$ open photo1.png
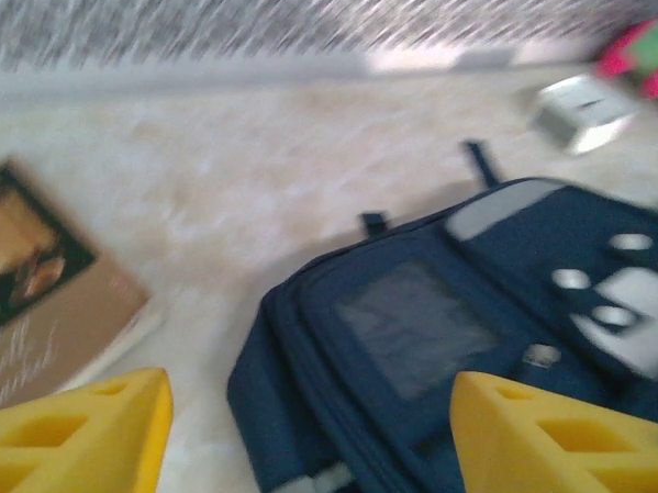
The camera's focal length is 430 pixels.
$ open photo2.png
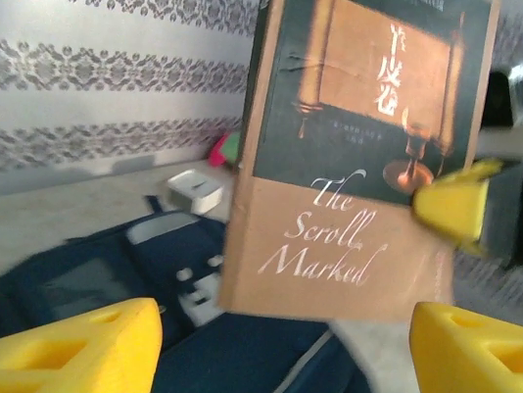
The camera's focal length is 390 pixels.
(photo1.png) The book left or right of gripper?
left

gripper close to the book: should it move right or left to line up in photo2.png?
right

